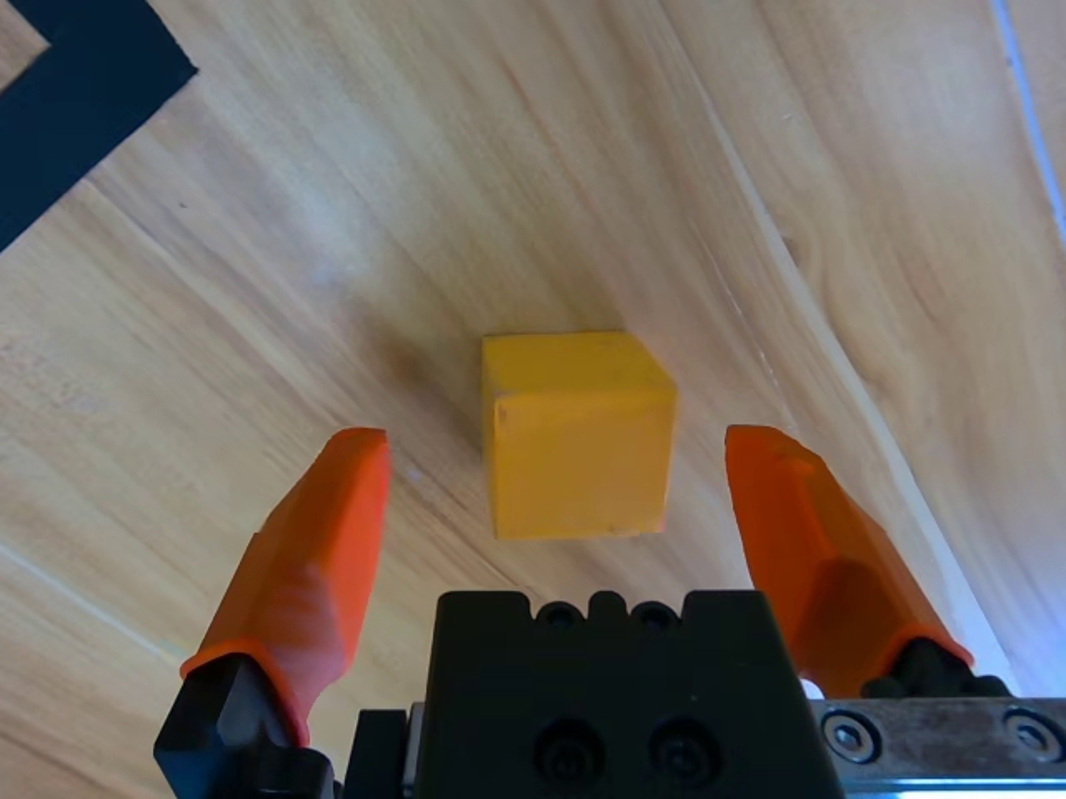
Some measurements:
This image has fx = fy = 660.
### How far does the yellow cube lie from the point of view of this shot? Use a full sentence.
From the viewpoint of this photo, the yellow cube is 13.9 centimetres away.

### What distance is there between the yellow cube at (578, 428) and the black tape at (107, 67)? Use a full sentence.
The segment joining the yellow cube at (578, 428) and the black tape at (107, 67) has a length of 12.3 centimetres.

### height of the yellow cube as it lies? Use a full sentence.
The yellow cube rises 4.0 centimetres from the table.

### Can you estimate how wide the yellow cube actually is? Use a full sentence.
The span of the yellow cube from edge to edge is 4.0 centimetres.

